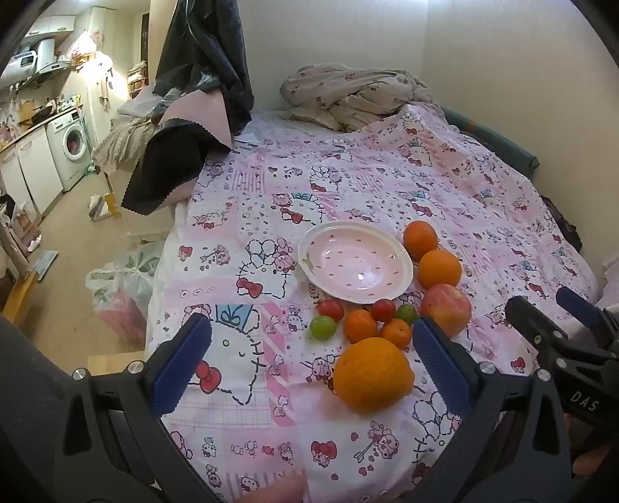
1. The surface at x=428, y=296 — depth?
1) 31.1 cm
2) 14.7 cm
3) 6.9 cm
1) 31.1 cm
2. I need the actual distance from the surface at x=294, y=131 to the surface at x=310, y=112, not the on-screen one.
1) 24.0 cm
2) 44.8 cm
1) 24.0 cm
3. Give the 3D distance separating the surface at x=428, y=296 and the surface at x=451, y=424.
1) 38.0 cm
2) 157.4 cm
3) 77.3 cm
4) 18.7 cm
4) 18.7 cm
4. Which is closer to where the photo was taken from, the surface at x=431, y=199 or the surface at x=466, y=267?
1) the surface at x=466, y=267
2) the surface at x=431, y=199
1) the surface at x=466, y=267
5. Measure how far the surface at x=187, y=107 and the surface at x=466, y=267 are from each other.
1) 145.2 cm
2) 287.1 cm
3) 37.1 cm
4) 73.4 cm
4) 73.4 cm
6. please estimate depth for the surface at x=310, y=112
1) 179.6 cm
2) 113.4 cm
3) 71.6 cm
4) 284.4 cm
2) 113.4 cm
